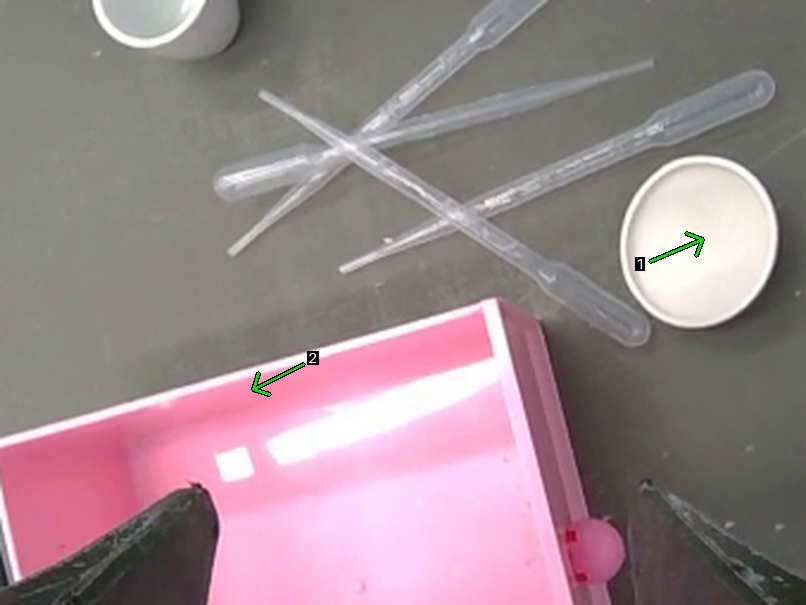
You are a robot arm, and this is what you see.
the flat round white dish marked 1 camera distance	29 centimetres.
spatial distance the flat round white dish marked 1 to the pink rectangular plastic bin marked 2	15 centimetres.
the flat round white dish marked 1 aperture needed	5 centimetres.
